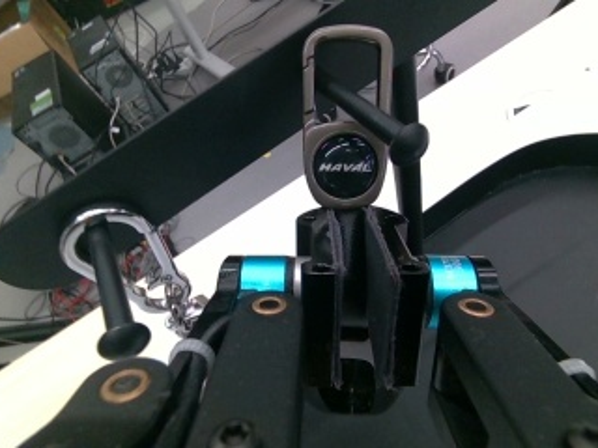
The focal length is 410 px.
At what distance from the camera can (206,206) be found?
126.6 centimetres

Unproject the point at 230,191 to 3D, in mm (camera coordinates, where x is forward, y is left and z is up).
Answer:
(1268, 211, 102)

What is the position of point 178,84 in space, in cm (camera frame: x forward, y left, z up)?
(163.4, 48.3, 55.8)

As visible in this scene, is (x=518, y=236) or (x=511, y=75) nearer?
(x=518, y=236)

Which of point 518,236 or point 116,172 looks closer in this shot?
point 116,172

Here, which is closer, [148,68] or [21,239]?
[21,239]

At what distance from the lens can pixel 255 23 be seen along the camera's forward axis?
68.34 inches

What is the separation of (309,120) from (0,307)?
63.77 inches

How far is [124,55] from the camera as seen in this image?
1.299 meters

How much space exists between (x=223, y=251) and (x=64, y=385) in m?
0.160

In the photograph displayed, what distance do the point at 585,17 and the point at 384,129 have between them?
15.95 inches

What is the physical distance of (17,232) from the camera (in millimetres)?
92

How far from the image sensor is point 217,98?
3.74 inches

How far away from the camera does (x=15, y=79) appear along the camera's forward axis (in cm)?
134.6

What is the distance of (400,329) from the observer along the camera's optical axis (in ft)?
0.258

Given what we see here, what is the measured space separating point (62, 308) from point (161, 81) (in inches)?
38.26

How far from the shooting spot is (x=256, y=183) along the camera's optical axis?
1.249 m
